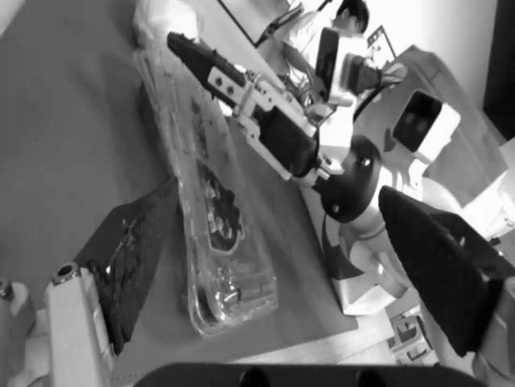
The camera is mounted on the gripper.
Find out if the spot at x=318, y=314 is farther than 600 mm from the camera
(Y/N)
N
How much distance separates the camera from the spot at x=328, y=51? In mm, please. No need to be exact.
about 201 mm
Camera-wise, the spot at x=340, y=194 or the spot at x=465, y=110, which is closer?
the spot at x=340, y=194
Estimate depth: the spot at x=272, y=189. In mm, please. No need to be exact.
about 395 mm
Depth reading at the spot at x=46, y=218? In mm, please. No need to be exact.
about 148 mm
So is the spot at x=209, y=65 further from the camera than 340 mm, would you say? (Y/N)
N
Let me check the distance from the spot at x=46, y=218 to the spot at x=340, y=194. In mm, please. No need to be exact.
about 206 mm
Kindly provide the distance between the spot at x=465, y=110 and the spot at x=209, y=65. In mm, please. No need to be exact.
about 328 mm
